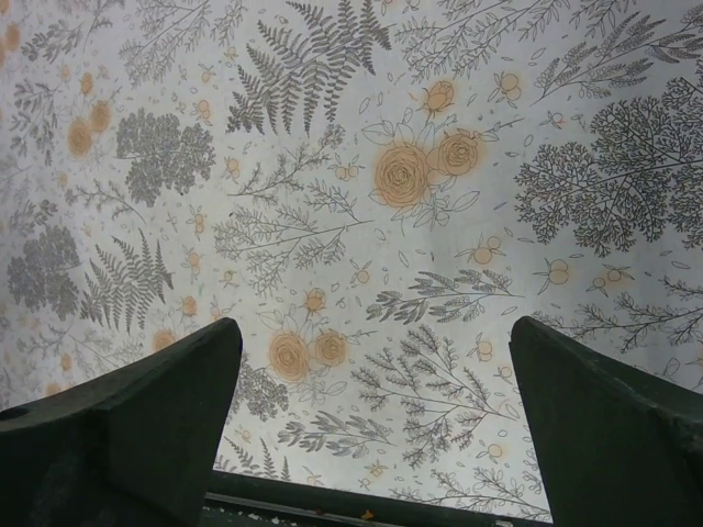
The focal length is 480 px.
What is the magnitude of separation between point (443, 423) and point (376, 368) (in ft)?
0.200

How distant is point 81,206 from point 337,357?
335 mm

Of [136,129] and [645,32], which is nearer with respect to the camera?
[645,32]

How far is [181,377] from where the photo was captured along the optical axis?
10.6 centimetres

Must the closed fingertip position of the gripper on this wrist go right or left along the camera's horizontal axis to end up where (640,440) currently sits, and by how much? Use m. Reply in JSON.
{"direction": "right", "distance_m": 0.039}

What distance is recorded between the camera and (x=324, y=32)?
345 mm

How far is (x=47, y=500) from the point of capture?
65 mm

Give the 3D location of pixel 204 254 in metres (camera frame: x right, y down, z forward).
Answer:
(-0.128, -0.008, 0.426)

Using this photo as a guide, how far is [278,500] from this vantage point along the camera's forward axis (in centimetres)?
41.2

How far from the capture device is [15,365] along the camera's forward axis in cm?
61.1

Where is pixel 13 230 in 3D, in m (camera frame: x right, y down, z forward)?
(-0.400, -0.040, 0.582)

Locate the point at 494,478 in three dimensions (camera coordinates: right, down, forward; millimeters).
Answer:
(96, 143, 309)

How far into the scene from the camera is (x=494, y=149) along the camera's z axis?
0.291 metres

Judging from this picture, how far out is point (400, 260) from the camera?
0.330 metres

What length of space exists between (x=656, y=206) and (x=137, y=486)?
271 mm

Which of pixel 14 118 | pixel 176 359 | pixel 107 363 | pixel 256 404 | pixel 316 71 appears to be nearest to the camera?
pixel 176 359

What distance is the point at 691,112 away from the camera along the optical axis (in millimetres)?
237

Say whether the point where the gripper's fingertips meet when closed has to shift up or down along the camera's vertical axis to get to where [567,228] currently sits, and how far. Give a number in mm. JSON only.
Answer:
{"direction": "up", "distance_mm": 40}

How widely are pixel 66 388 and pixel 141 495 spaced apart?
0.558 metres

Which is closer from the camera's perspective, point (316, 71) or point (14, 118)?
point (316, 71)

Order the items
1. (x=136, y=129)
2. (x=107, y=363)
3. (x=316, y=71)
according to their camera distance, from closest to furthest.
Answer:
(x=316, y=71), (x=136, y=129), (x=107, y=363)

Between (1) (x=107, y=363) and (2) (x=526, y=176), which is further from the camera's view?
(1) (x=107, y=363)

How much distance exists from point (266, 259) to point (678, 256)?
0.285 meters

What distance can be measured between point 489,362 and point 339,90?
216 mm

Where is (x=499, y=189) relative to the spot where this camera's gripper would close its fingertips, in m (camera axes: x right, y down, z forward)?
(0.084, -0.066, 0.142)

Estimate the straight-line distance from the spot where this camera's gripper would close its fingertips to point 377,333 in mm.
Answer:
198

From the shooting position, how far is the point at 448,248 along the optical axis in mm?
312
